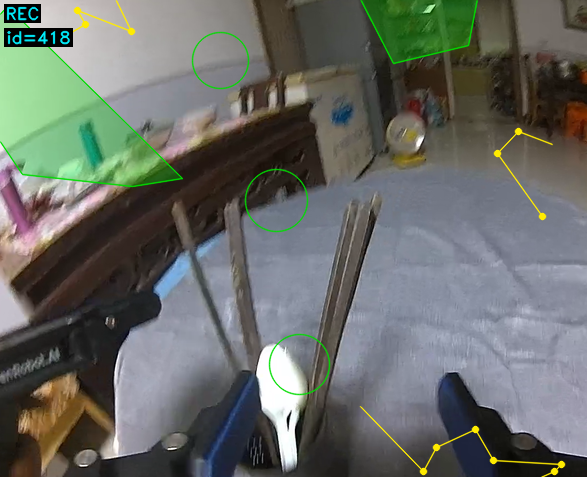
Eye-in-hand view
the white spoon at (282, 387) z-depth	0.212 m
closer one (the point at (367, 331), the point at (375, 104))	the point at (367, 331)
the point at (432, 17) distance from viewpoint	3.455 m
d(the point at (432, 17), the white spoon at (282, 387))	4.896 m
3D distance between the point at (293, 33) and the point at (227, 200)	2.641 m
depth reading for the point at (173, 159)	0.641 m
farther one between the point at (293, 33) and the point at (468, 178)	the point at (293, 33)
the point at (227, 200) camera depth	0.784 m
